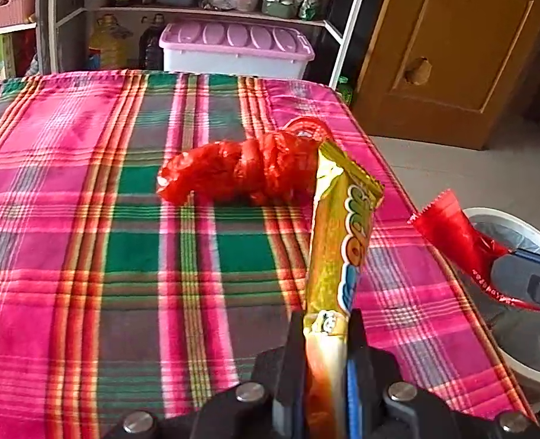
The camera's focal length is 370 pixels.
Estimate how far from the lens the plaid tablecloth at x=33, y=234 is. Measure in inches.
8.7 in

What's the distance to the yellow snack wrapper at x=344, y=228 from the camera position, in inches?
4.8 in

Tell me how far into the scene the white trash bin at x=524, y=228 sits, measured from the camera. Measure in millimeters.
391 mm

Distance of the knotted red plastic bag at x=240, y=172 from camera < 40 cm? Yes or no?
yes

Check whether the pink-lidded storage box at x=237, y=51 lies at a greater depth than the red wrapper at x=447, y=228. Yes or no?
yes

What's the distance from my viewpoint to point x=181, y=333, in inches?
7.6 in

